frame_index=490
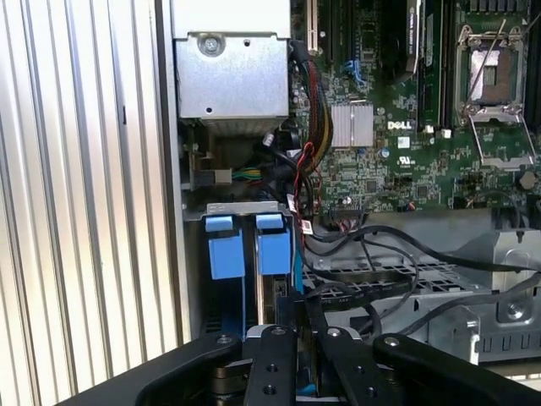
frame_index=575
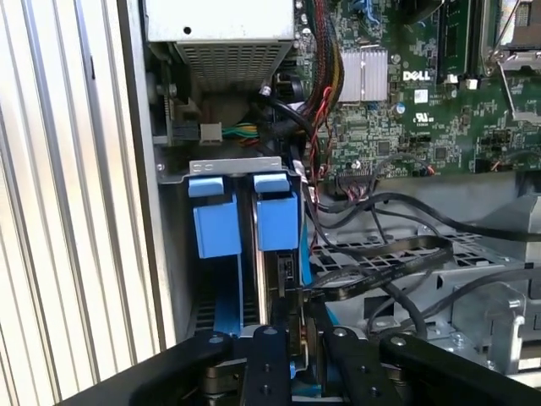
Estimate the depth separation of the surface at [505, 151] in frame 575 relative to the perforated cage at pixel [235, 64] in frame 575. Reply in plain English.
Close to 14.6 cm.
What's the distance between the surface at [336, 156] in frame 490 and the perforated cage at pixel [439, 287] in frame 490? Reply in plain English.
It's about 16.0 cm.
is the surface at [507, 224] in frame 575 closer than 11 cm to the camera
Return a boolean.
false
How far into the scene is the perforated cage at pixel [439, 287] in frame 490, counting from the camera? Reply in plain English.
Maybe 31.1 cm.
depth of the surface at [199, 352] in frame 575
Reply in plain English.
Around 9.4 cm.
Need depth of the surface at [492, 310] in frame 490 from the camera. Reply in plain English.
Looks like 30.3 cm.
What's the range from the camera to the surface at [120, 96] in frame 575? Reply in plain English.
The camera is 28.3 cm from the surface at [120, 96] in frame 575.
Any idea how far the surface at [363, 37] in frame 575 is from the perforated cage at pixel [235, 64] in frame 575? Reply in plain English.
16.1 cm
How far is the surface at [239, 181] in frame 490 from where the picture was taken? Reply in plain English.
The surface at [239, 181] in frame 490 sits about 28.8 cm away.
